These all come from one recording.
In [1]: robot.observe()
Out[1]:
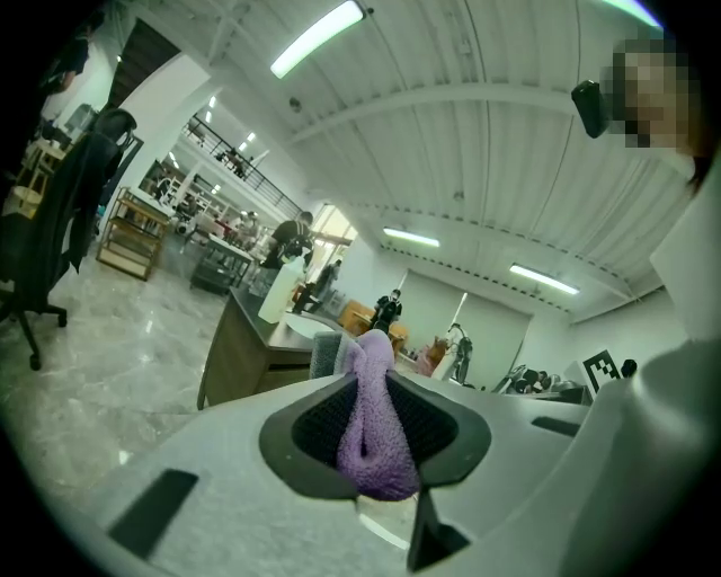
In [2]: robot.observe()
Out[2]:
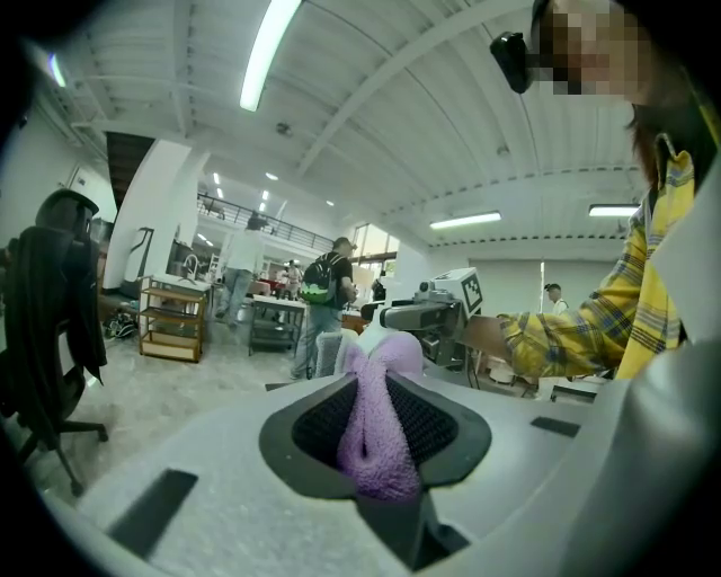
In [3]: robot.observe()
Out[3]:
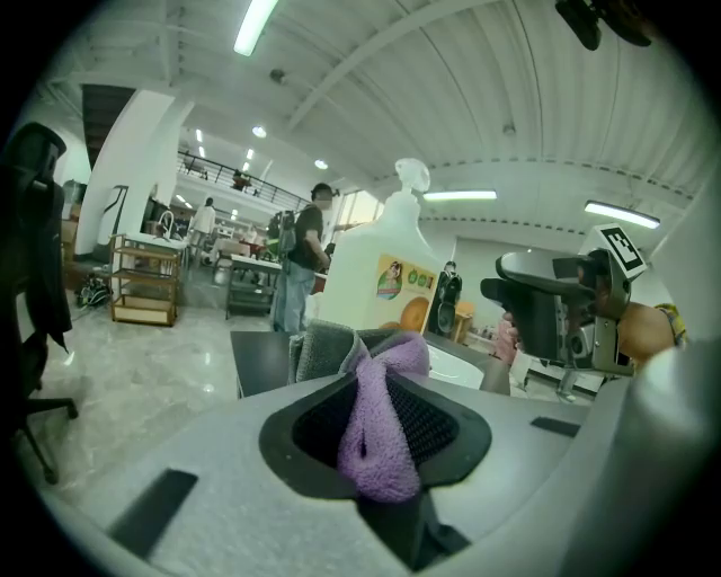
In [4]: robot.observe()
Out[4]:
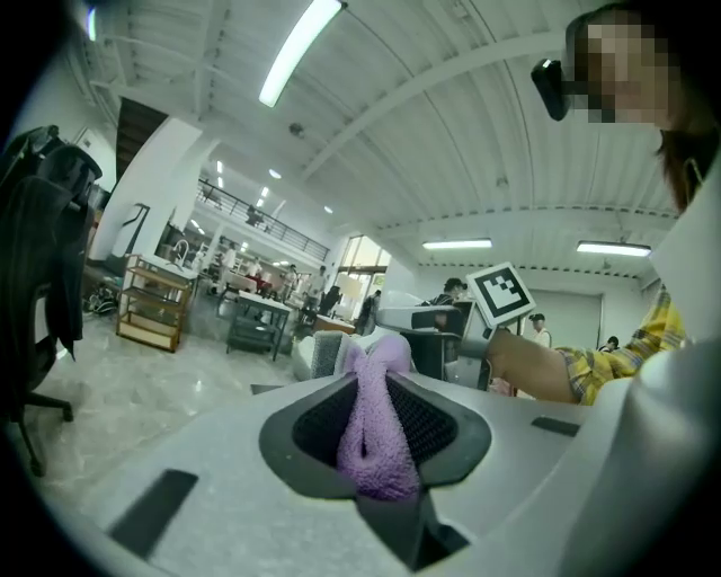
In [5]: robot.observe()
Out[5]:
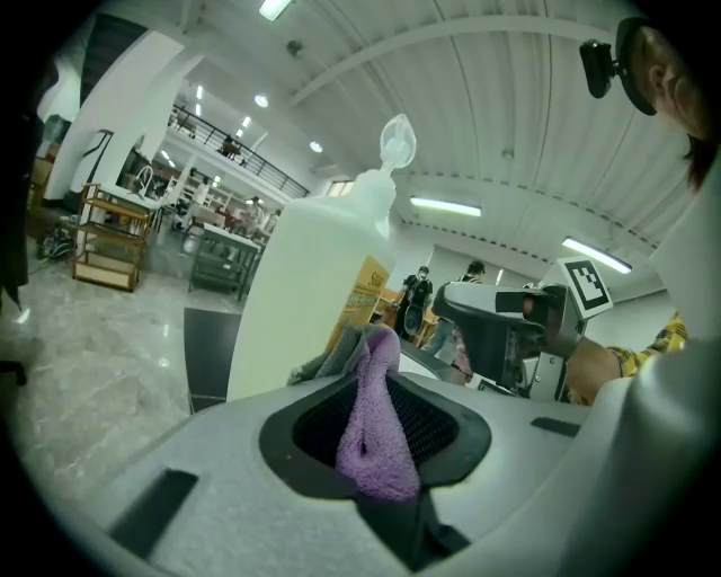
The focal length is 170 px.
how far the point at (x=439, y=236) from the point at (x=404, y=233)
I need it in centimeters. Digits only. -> 100
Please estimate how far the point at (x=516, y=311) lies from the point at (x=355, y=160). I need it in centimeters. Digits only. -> 371
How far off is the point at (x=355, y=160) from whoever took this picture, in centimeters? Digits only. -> 284
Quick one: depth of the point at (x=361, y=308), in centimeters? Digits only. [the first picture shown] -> 477
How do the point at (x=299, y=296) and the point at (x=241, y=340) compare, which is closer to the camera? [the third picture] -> point at (x=241, y=340)
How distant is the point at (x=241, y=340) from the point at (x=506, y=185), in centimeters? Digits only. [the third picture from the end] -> 355
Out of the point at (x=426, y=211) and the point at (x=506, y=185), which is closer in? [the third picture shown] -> point at (x=506, y=185)
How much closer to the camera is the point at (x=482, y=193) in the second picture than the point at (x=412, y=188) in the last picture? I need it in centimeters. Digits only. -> 92
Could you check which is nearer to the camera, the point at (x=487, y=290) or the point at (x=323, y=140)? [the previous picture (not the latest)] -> point at (x=487, y=290)
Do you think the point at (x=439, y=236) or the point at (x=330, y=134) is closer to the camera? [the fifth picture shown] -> point at (x=330, y=134)
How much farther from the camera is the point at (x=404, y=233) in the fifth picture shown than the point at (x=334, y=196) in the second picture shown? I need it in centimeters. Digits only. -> 182
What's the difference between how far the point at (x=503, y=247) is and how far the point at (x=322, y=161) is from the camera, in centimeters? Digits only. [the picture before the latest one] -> 80
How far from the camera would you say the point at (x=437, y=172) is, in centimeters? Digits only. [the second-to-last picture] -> 187
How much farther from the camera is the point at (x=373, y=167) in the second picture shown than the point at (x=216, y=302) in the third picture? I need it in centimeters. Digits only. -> 32
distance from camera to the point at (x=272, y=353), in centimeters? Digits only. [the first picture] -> 44
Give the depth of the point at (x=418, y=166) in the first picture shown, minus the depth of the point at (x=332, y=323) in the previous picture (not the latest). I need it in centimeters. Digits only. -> -77
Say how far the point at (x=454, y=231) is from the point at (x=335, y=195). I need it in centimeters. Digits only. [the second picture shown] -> 277
